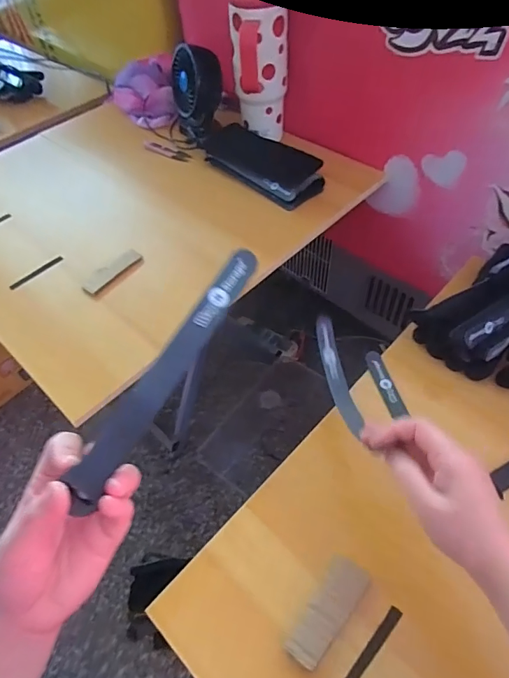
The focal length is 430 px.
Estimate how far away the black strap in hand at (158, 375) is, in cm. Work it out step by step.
Opposite edges: (247, 250), (69, 514)
True size ≈ 20.8 cm
Size in pixels = √((247 - 69)² + (514 - 250)²) = 318 px
Distance = focal length · true size / size in pixels = 430 · 20.8 / 318 = 28.1 cm
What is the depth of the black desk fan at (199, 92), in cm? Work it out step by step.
Opposite edges: (196, 45), (196, 143)
True size ≈ 17.7 cm
Size in pixels = 143 - 45 = 98 px
Distance = focal length · true size / size in pixels = 430 · 17.7 / 98 = 77.7 cm
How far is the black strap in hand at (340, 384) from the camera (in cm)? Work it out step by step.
Opposite edges: (318, 316), (358, 439)
True size ≈ 13.2 cm
Size in pixels = √((358 - 318)² + (439 - 316)²) = 129 px
Distance = focal length · true size / size in pixels = 430 · 13.2 / 129 = 44.0 cm
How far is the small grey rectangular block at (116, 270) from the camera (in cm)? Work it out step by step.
Opposite edges: (84, 292), (137, 252)
True size ≈ 8.9 cm
Size in pixels = √((137 - 84)² + (292 - 252)²) = 66 px
Distance = focal length · true size / size in pixels = 430 · 8.9 / 66 = 58.0 cm
